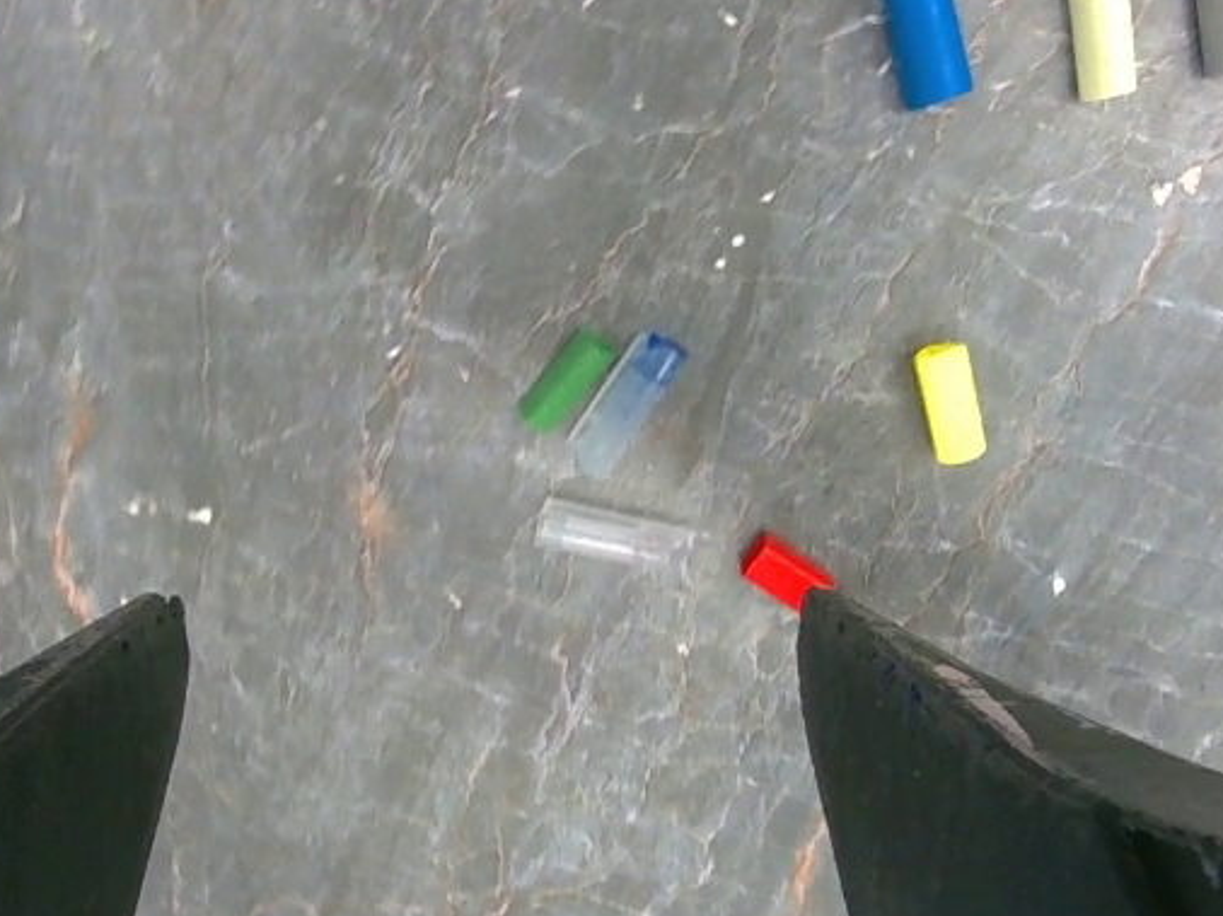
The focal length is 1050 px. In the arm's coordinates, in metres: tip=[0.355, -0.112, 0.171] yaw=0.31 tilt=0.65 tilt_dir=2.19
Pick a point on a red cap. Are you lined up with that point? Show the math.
Red cap: at (781, 569)
Where the gripper would land, going straight down: (614, 404)
Offset right in the picture ≈ 0.049 m
Offset up in the picture ≈ -0.045 m
Picture right, in the arm's axes = (cos(yaw), sin(yaw)) = (cos(0.31), sin(0.31)) = (0.952, 0.305)
Picture up, in the arm's axes = (-sin(yaw), cos(yaw)) = (-0.305, 0.952)
Move = offset right * picture right + offset up * picture up = 0.049 * (0.952, 0.305) + (-0.045) * (-0.305, 0.952) = (0.060, -0.028) m
Goal = tip + move = (0.355, -0.112) + (0.060, -0.028) = (0.415, -0.140) m
Distance to move = sqrt(0.060^2 + (-0.028)^2) = 0.066 m
Lined up (within 0.02 m)? 0.066 >= 0.02, so no
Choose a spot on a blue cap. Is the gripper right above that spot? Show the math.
Blue cap: at (924, 25)
Where the gripper would land, going straight down: (614, 404)
Offset right in the picture ≈ 0.072 m
Offset up in the picture ≈ 0.097 m
Picture right, in the arm's axes = (cos(yaw), sin(yaw)) = (cos(0.31), sin(0.31)) = (0.952, 0.305)
Picture up, in the arm's axes = (-sin(yaw), cos(yaw)) = (-0.305, 0.952)
Move = offset right * picture right + offset up * picture up = 0.072 * (0.952, 0.305) + 0.097 * (-0.305, 0.952) = (0.039, 0.114) m
Goal = tip + move = (0.355, -0.112) + (0.039, 0.114) = (0.394, 0.002) m
Distance to move = sqrt(0.039^2 + 0.114^2) = 0.120 m
Lined up (within 0.02 m)? 0.120 >= 0.02, so no
